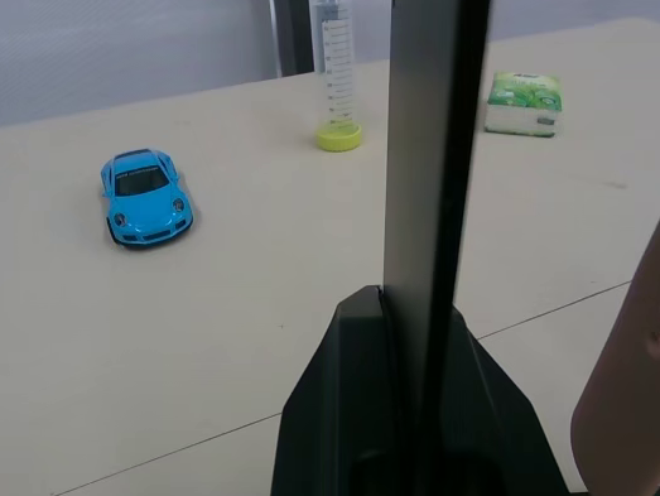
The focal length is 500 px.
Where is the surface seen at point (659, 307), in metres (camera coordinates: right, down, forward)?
(0.048, 0.009, 0.069)

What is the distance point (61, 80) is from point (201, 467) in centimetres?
58.6

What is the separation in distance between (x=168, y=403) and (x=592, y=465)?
0.155m

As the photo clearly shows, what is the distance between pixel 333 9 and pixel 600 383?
31.0 cm

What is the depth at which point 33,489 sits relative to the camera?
0.170m

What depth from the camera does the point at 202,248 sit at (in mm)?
281

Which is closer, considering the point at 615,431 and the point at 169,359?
the point at 615,431

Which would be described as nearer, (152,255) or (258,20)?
(152,255)

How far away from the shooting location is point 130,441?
183 mm

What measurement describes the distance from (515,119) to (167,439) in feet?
1.044

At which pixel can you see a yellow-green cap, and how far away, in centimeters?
(340, 139), 36.6 centimeters

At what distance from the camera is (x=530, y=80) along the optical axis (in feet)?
1.297

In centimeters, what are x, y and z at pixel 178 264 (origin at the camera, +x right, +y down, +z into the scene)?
(-8.2, 0.9, 27.1)

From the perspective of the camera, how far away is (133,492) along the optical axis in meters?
0.166

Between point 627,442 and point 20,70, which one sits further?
point 20,70

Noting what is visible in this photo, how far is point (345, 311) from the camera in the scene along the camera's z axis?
8.5cm

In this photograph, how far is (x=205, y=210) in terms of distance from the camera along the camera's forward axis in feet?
1.035

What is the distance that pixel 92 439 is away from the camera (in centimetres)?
18.4
